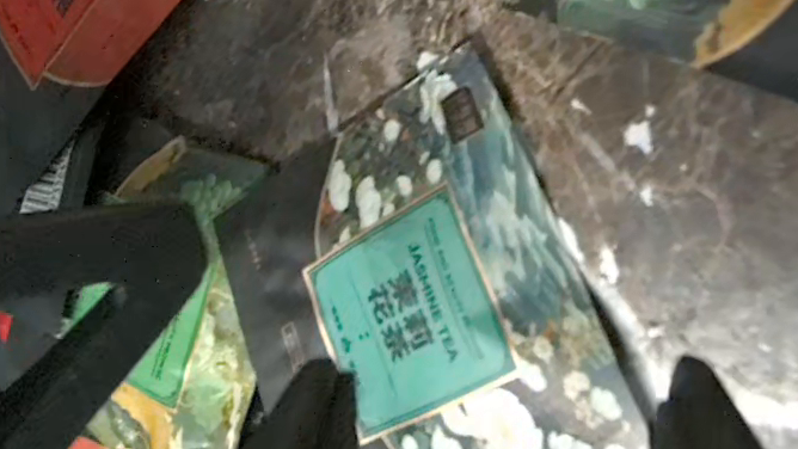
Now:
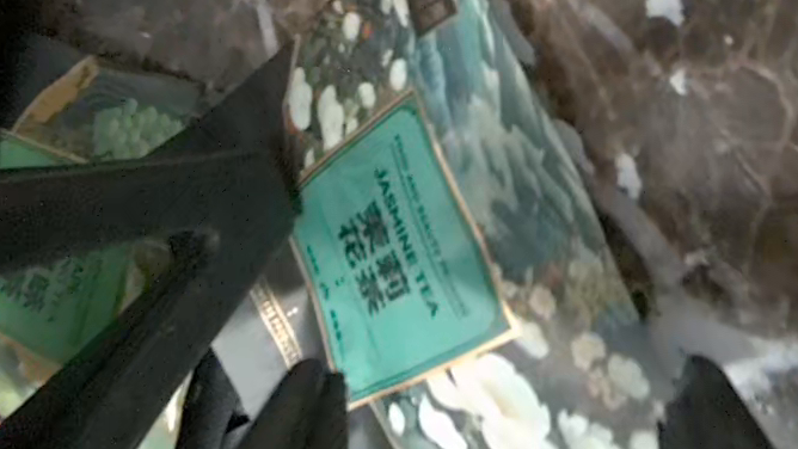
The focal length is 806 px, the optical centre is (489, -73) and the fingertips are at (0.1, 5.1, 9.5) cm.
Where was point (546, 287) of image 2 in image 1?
[546, 337]
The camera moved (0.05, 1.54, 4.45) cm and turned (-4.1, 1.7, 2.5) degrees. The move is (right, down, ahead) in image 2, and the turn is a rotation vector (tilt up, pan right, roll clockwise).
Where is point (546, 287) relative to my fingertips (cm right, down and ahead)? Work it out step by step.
Same point in image 1: (546, 337)
Lens distortion: small, but non-square pixels can throw off triangulation
Depth by eye ≈ 11.9 cm
Right of the camera ≈ 0.8 cm
Down from the camera ≈ 5.0 cm
Offset = (right, down, depth) - fingertips = (0.8, 5.0, 11.9) - (0.1, 5.1, 9.5) = (0.7, -0.1, 2.4) cm
Would closing now pinch that exact spot? no
